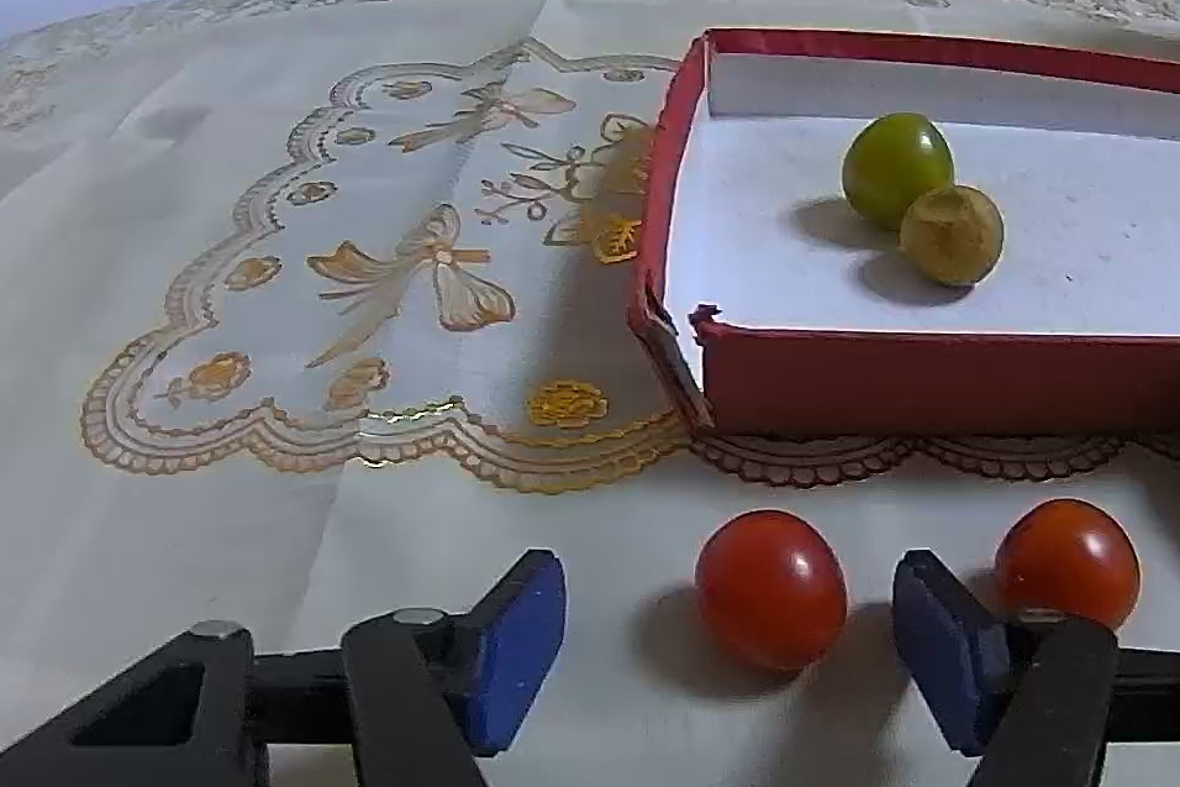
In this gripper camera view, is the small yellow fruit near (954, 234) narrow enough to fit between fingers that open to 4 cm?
yes
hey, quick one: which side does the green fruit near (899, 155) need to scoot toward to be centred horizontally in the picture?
left
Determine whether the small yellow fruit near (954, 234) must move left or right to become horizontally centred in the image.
left
